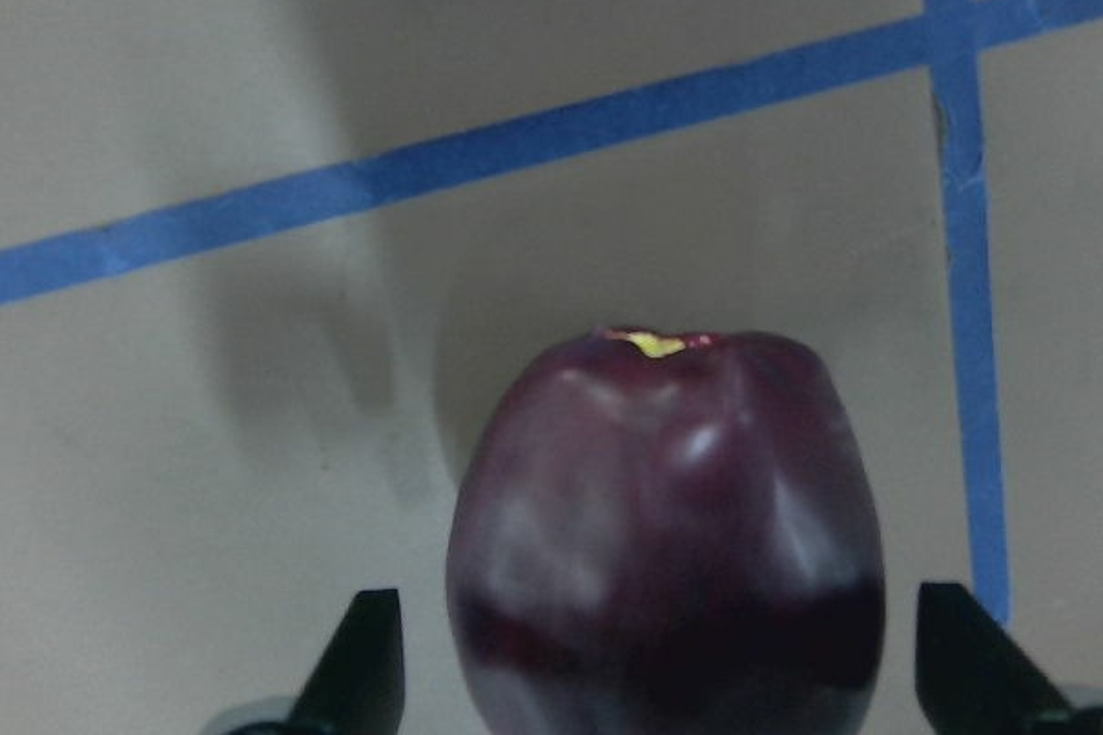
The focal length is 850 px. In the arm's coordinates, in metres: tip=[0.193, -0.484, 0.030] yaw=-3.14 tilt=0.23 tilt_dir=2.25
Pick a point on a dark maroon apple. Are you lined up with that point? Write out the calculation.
Dark maroon apple: pixel (666, 518)
Going straight down, the gripper lands at: (653, 603)
Gap right in the image ~ -0.001 m
Gap up in the image ~ 0.026 m
Image right, in the arm's axes = (cos(yaw), sin(yaw)) = (cos(-3.14), sin(-3.14)) = (-1.000, -0.002)
Image up, in the arm's axes = (-sin(yaw), cos(yaw)) = (0.002, -1.000)
Move = gap right * image right + gap up * image up = -0.001 * (-1.000, -0.002) + 0.026 * (0.002, -1.000) = (0.001, -0.026) m
Target = tip + move = (0.193, -0.484) + (0.001, -0.026) = (0.194, -0.510) m
Distance to move = sqrt(0.001**2 + (-0.026)**2) = 0.026 m
Lined up (within 0.02 m)? 0.026 >= 0.02, so no
